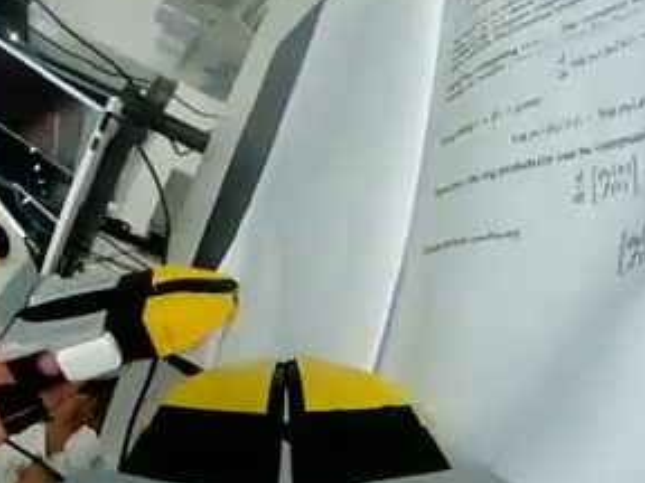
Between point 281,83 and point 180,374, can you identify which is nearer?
point 180,374

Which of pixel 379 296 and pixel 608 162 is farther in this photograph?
pixel 379 296

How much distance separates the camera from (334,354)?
5.71 inches

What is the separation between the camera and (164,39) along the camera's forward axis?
3.911m

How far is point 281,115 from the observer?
337 mm

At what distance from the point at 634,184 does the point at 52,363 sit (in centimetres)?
24.9

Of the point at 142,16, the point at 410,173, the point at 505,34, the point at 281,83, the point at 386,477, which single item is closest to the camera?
the point at 386,477

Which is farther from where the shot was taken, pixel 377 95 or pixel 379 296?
pixel 377 95

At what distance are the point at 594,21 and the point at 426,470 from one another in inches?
4.03

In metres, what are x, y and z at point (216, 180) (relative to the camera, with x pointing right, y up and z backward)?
(-0.102, 0.058, -0.445)

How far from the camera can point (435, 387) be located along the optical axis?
0.101m

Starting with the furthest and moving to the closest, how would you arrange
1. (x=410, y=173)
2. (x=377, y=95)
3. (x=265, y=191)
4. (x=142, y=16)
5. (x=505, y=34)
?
(x=142, y=16) > (x=265, y=191) > (x=377, y=95) > (x=410, y=173) > (x=505, y=34)

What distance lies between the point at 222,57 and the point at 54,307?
383.4 centimetres

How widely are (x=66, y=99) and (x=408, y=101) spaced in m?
0.471

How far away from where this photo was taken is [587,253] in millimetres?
78

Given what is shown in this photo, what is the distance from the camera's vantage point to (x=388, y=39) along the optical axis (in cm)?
20.3

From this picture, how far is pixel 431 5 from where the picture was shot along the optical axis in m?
0.172

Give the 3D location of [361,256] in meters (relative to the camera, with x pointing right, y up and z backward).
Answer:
(0.013, -0.005, -0.153)

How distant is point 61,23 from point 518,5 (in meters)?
4.535

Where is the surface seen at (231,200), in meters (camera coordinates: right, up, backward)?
(-0.070, 0.031, -0.359)

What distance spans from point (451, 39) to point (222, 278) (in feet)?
0.583

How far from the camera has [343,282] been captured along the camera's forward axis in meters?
0.157

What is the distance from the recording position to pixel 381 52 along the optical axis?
0.676 ft
